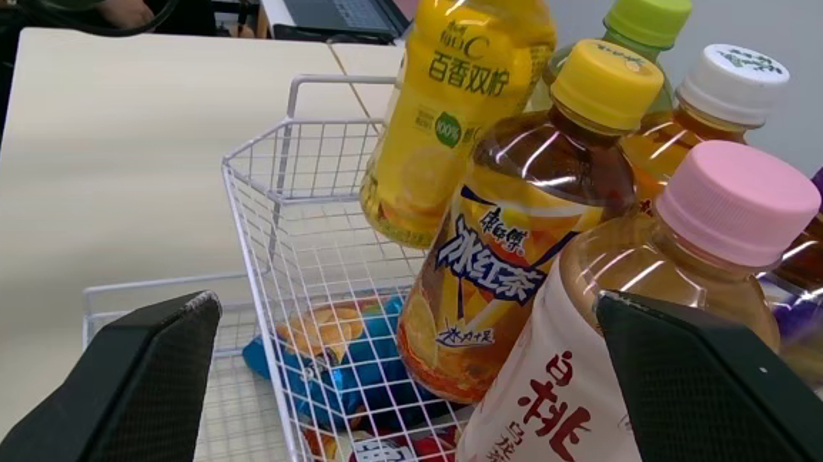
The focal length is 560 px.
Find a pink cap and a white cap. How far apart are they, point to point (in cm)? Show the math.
Pink cap: pixel (732, 200), depth ~ 13.2 cm
White cap: pixel (735, 83), depth ~ 20.0 cm
Difference in the image plane ~ 6.9 cm
Depth difference = 20.0 - 13.2 = 6.8 cm
Straight-line distance = sqrt(difference in the image plane**2 + depth difference**2) = sqrt(6.9**2 + 6.8**2) = 9.7 cm
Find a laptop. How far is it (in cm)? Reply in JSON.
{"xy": [371, 0], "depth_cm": 133.2}
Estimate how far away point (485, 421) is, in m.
0.225
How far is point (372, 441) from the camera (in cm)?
29.3
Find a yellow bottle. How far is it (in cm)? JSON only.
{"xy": [478, 47], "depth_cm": 22.7}
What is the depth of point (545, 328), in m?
0.181
